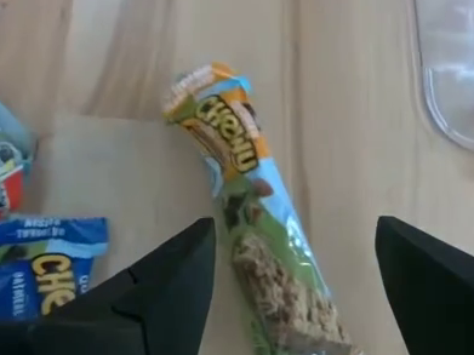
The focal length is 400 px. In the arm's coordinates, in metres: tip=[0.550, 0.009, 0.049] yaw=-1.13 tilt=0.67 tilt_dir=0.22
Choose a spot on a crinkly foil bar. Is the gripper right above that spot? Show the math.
Crinkly foil bar: pixel (261, 228)
Going straight down, the gripper lands at: (283, 249)
Error right in the picture ≈ -0.008 m
Error up in the picture ≈ 0.007 m
Picture right, in the arm's axes = (cos(yaw), sin(yaw)) = (cos(-1.13), sin(-1.13)) = (0.427, -0.904)
Picture up, in the arm's axes = (-sin(yaw), cos(yaw)) = (0.904, 0.427)
Move = error right * picture right + error up * picture up = -0.008 * (0.427, -0.904) + 0.007 * (0.904, 0.427) = (0.003, 0.010) m
Target = tip + move = (0.550, 0.009) + (0.003, 0.010) = (0.553, 0.019) m
Length of the move = sqrt(0.003^2 + 0.010^2) = 0.010 m
Lined up (within 0.02 m)? 0.010 < 0.02, so yes
